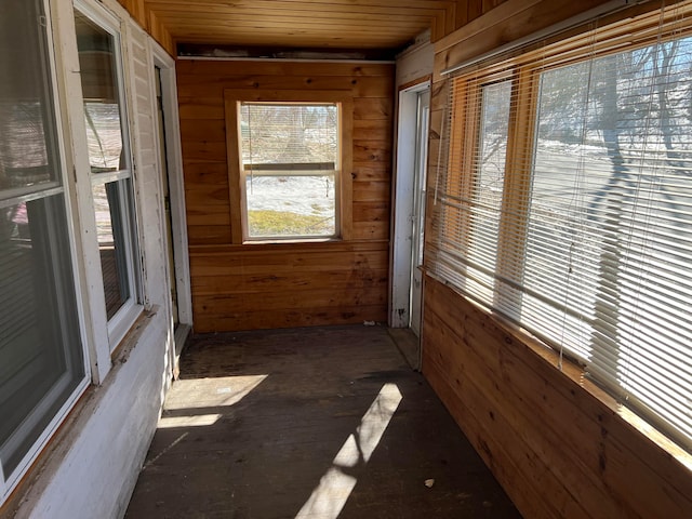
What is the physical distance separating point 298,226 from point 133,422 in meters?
2.25

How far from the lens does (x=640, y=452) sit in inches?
53.6

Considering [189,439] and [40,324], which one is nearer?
[40,324]

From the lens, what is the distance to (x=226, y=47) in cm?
362

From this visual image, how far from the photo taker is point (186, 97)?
364cm

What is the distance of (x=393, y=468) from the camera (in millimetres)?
2348

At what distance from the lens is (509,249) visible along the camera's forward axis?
211cm

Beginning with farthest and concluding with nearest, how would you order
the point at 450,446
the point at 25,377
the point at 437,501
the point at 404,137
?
the point at 404,137, the point at 450,446, the point at 437,501, the point at 25,377

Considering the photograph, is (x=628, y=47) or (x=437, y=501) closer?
(x=628, y=47)

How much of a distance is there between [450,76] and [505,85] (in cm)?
54

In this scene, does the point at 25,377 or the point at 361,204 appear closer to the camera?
the point at 25,377

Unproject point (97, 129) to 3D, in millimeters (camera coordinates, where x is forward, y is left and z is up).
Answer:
(1981, 1044, 548)

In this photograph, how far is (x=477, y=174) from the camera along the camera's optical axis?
2.42 meters

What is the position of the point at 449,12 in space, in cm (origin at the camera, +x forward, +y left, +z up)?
(262, -57, 138)

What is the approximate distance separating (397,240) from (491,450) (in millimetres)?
2050

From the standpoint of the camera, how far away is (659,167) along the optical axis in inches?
51.9

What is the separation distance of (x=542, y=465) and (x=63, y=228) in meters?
1.99

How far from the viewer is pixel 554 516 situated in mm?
1826

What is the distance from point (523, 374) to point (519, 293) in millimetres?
349

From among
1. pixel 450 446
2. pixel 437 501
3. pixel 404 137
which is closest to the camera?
pixel 437 501

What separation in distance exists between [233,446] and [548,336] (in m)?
1.70

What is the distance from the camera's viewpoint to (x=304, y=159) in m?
3.92

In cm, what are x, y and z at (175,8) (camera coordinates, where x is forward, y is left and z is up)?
(271, 98, 145)
